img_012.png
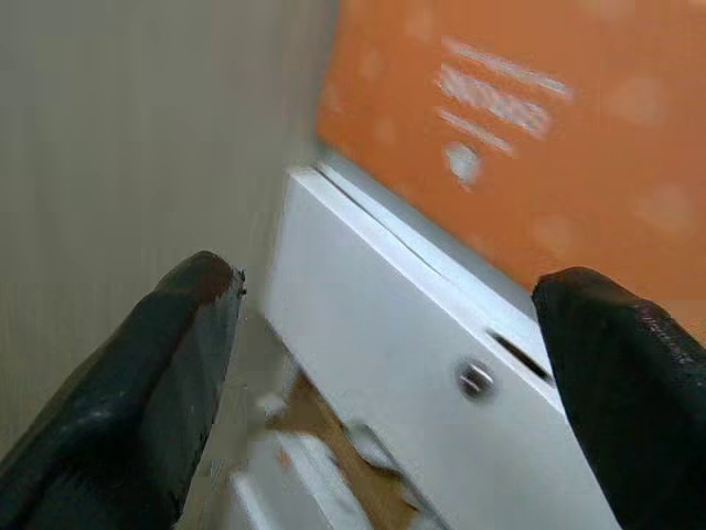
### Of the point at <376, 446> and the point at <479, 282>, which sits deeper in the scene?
the point at <376, 446>

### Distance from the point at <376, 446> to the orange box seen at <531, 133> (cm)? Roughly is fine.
24 cm

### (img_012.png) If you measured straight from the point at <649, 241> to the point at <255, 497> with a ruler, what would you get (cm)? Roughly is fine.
52 cm

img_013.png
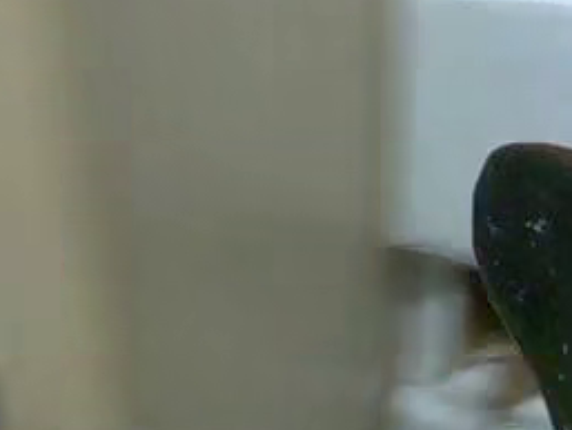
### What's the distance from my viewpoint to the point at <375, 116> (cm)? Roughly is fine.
44 cm

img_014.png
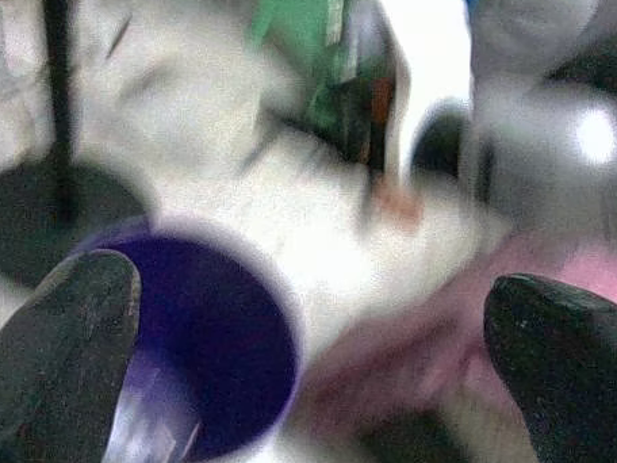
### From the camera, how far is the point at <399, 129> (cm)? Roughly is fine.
25 cm

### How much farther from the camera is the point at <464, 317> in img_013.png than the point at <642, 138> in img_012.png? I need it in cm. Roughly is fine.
37 cm

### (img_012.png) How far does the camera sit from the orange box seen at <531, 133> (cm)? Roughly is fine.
21 cm

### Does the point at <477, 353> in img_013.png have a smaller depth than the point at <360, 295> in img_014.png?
yes

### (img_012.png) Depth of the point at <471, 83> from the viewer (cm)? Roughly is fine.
23 cm

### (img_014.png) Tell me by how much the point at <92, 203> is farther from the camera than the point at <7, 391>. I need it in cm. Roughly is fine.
81 cm

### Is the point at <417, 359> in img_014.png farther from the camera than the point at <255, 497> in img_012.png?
yes

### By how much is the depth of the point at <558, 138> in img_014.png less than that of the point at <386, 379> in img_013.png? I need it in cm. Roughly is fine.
32 cm

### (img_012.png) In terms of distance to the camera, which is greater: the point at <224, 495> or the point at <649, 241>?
the point at <224, 495>

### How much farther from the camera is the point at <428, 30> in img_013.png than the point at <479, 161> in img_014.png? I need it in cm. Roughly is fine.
19 cm

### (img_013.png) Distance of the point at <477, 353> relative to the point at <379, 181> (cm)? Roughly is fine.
15 cm

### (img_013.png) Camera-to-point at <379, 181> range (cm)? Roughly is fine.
47 cm

